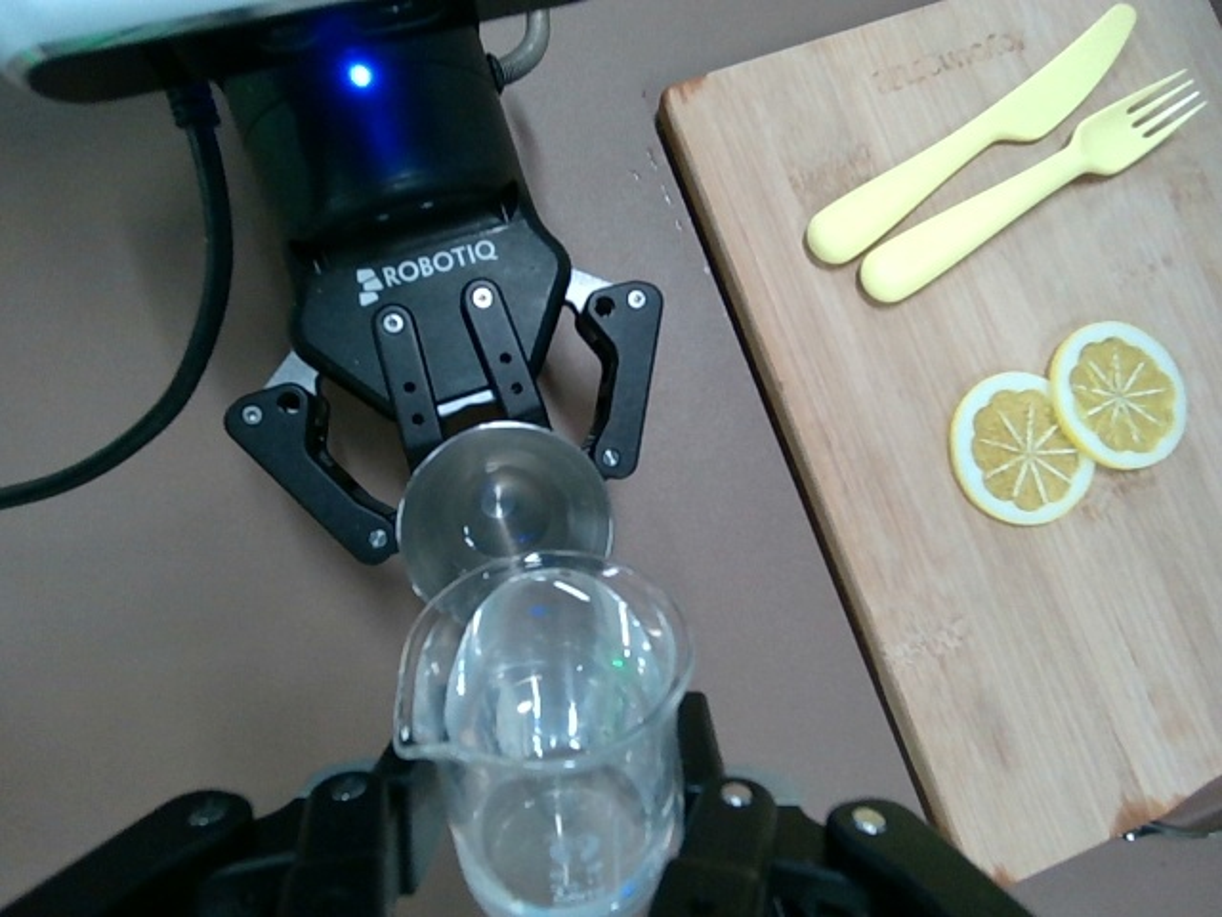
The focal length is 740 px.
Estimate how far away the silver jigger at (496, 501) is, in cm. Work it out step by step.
Actual size: about 4.9 cm
Edge pixels: (397, 526), (601, 475)
Apparent size = sqrt((601 - 397)^2 + (526 - 475)^2) = 210 px
Depth = focal length * actual size / apparent size = 740 * 4.9 / 210 = 17.3 cm
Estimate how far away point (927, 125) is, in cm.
29.5
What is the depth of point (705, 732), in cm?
13.8
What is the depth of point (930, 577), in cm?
27.7
